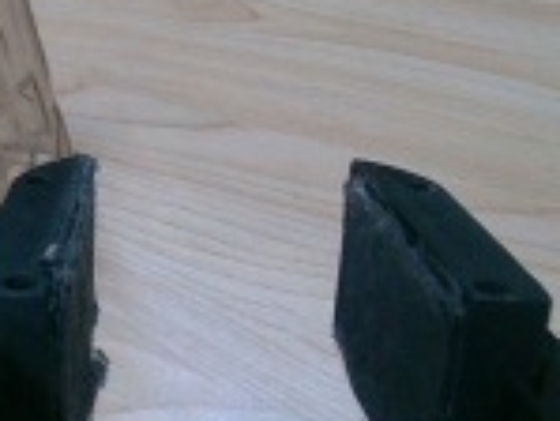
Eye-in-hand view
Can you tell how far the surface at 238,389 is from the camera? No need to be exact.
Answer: 22 cm
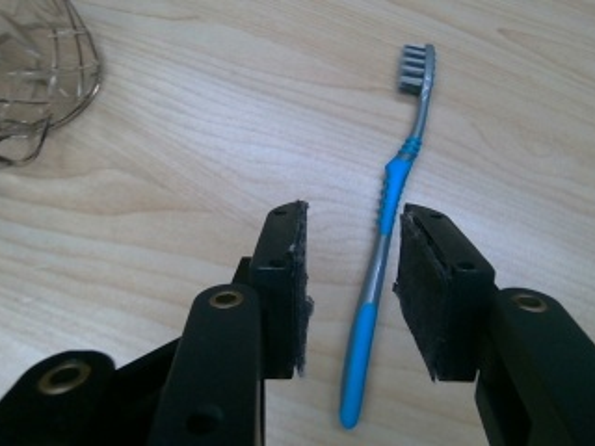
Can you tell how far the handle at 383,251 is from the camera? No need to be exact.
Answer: 17 cm
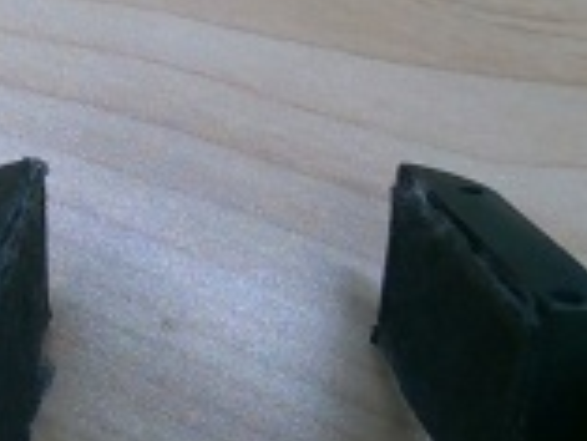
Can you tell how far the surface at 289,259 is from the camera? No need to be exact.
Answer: 12 cm
